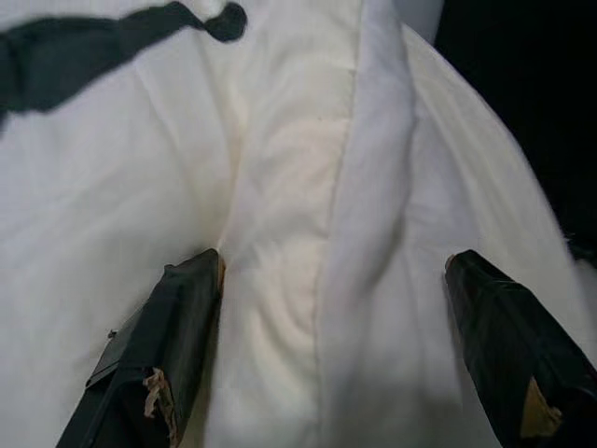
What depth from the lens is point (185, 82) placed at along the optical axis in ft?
0.397

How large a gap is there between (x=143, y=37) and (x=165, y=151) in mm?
46

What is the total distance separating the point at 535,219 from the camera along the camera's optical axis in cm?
22.3

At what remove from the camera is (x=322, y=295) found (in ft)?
0.276

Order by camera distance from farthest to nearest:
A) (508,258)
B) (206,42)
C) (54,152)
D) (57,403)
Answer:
(508,258)
(206,42)
(54,152)
(57,403)

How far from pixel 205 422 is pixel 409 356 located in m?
0.050

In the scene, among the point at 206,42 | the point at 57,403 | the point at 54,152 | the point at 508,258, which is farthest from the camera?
the point at 508,258

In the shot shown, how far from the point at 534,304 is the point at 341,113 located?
65 mm

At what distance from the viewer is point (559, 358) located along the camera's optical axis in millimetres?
66

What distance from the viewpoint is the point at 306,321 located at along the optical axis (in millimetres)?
83

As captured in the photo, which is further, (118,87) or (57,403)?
(118,87)

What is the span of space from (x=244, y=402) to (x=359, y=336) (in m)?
0.029

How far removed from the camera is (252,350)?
8.5cm

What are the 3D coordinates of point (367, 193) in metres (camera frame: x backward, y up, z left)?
(-0.095, 0.007, -0.018)

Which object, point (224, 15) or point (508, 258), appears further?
point (508, 258)

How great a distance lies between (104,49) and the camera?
0.402ft

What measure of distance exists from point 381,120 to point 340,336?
5.9cm

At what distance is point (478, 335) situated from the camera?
3.34 inches

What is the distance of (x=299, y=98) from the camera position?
109 mm

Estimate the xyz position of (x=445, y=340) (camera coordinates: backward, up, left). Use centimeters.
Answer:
(-9.8, -3.1, -3.8)

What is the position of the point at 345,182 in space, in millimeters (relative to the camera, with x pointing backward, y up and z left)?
(-94, 9, -12)

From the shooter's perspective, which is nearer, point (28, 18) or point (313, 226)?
point (313, 226)

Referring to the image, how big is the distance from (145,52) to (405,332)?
0.114m
